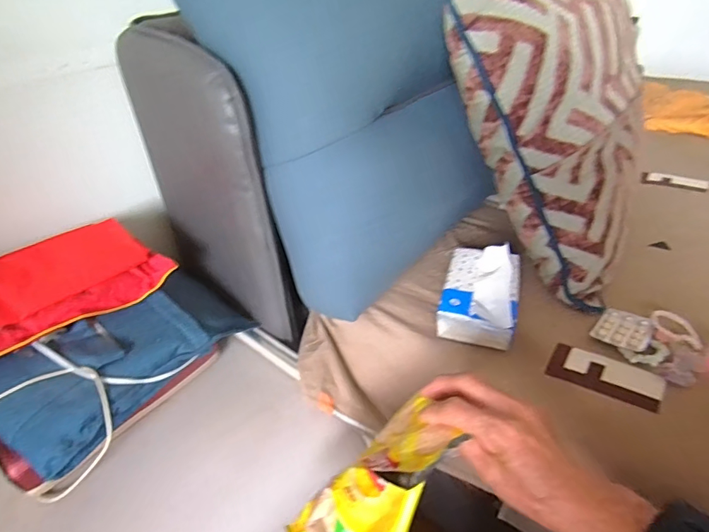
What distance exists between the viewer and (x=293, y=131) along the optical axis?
1.740ft

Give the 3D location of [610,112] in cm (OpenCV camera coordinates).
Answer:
(33.0, -20.0, 59.9)

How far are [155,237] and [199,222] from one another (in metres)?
0.124

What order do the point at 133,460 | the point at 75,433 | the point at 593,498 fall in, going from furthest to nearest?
the point at 133,460, the point at 75,433, the point at 593,498

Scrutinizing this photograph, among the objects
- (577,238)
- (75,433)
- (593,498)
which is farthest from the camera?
(577,238)

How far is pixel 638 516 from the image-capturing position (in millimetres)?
327

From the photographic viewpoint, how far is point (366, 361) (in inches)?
24.62

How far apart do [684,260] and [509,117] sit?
0.409 m

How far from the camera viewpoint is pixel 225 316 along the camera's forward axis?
644mm

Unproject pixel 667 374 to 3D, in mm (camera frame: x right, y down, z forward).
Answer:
(357, 125, 536)

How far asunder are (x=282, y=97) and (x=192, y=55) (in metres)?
0.111

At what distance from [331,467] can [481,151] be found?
1.514 feet

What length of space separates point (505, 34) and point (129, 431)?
0.665 m

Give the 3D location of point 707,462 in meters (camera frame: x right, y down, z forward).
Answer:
(0.343, 0.192, 0.459)

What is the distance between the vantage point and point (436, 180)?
0.616 metres

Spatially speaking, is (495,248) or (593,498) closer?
(593,498)

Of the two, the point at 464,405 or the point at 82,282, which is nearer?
the point at 464,405

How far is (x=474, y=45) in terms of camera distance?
20.17 inches

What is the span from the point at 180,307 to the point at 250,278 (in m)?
0.107

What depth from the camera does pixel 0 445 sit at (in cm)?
46.3

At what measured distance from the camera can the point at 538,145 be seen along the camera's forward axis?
21.98 inches

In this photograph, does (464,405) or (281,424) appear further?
(281,424)

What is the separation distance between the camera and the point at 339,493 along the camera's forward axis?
0.404 m
